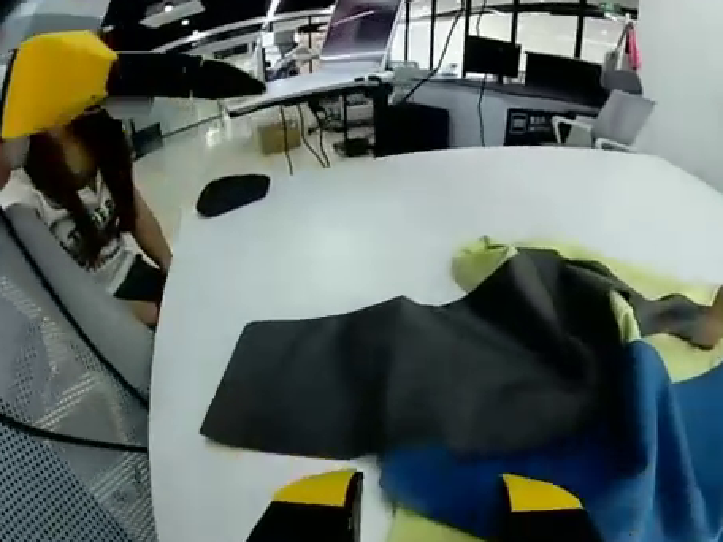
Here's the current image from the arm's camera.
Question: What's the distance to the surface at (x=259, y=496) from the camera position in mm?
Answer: 122 millimeters.

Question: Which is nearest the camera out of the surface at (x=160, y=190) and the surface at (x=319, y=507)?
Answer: The surface at (x=319, y=507).

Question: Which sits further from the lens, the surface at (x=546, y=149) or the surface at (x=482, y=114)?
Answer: The surface at (x=482, y=114).

